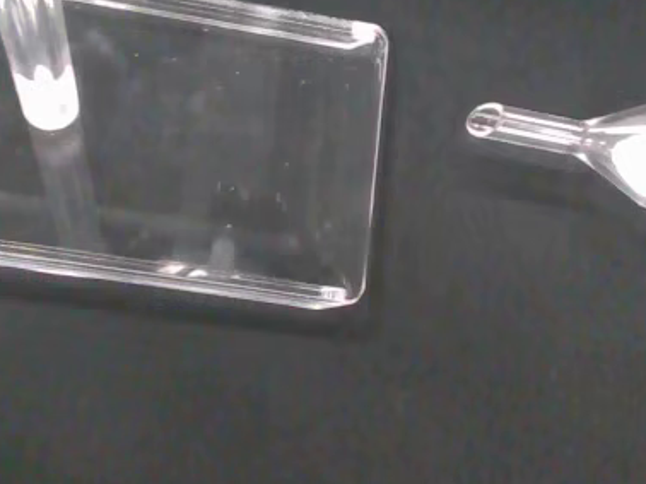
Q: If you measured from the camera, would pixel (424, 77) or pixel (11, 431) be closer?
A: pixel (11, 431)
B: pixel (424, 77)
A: A
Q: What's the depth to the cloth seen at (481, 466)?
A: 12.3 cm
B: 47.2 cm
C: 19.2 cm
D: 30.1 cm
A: D
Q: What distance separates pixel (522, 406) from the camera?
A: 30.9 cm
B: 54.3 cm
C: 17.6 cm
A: A
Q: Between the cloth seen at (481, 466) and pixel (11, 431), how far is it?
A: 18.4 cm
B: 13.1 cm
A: B
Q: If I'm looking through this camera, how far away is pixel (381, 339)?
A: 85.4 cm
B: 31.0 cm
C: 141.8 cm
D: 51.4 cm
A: B
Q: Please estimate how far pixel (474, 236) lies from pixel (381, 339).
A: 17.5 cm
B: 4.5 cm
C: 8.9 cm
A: B
